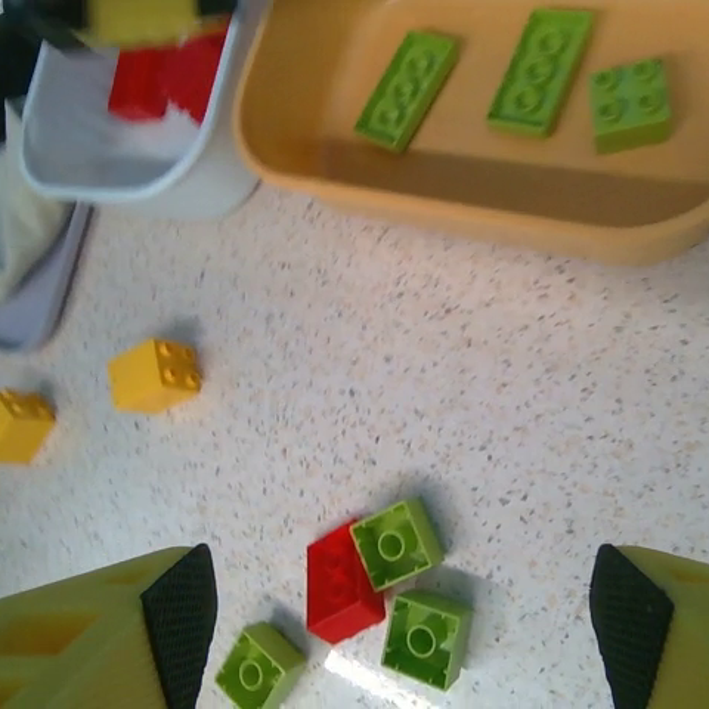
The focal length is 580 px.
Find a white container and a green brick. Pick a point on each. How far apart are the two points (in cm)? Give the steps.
White container: pixel (163, 183), depth ≈ 30.1 cm
Green brick: pixel (406, 92), depth ≈ 31.6 cm
Difference across the image ≈ 13.9 cm
Depth difference = 31.6 - 30.1 = 1.5 cm
Distance = sqrt(difference across the image^2 + depth difference^2) = sqrt(13.9^2 + 1.5^2) = 14.0 cm
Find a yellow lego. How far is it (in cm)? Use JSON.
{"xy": [12, 427], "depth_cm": 37.5}
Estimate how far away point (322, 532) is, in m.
0.303
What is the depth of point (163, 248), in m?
0.388
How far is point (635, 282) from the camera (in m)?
0.263
